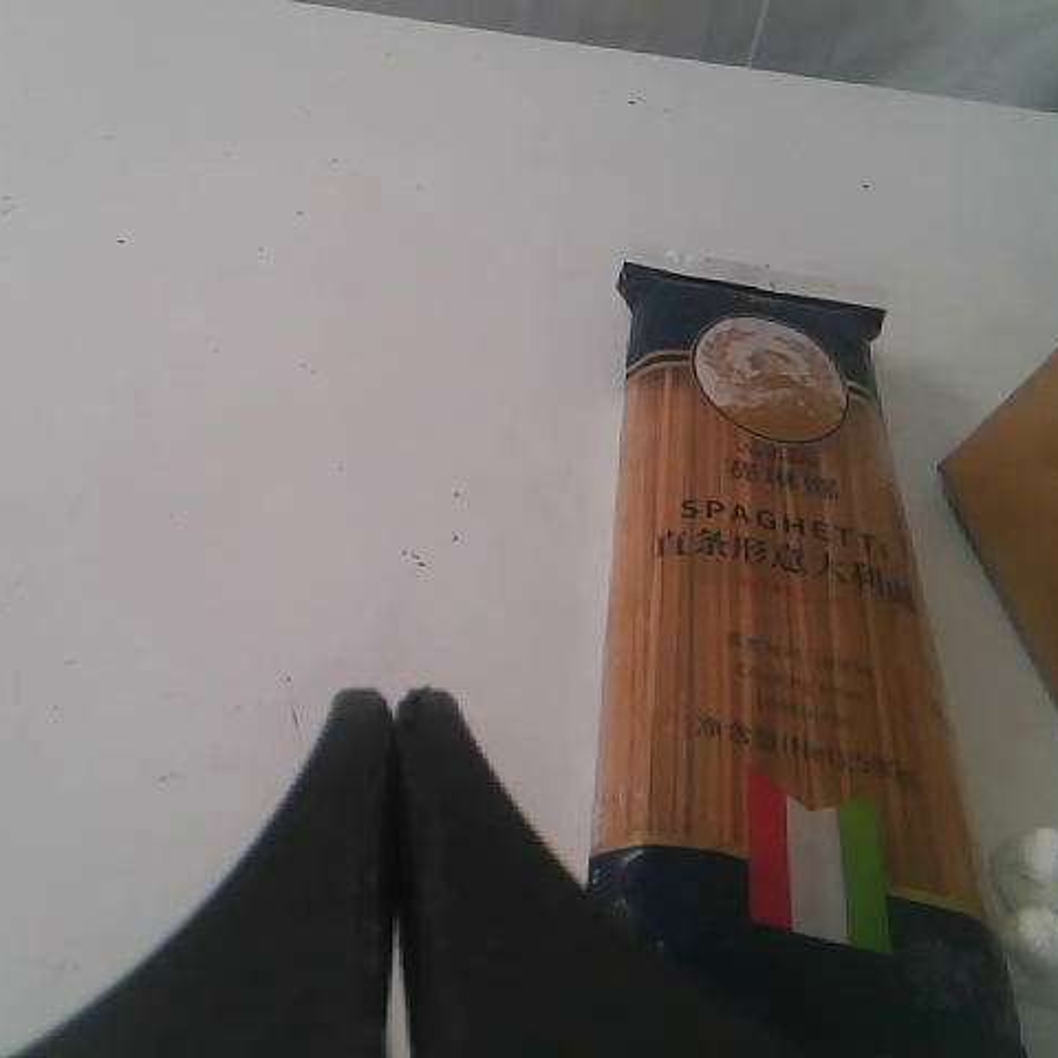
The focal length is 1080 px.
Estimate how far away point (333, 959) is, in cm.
6.9
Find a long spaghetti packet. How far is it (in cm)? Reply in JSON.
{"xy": [781, 836], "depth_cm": 24.2}
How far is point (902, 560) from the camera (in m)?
0.31
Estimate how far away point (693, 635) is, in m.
0.28
